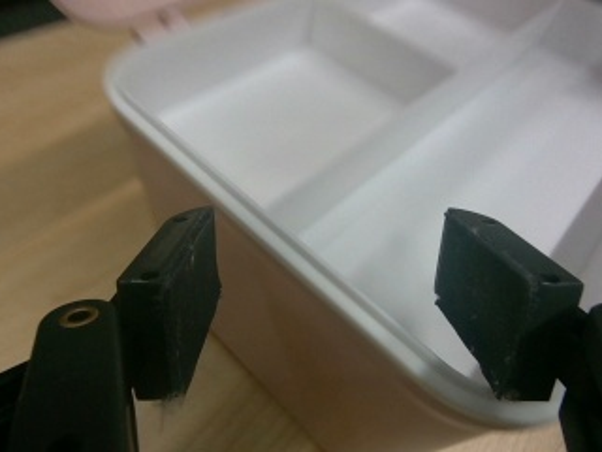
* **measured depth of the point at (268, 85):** 10.2 inches.
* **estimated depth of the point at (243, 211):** 3.9 inches.
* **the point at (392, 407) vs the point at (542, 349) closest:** The point at (542, 349).
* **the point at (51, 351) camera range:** 2.4 inches.
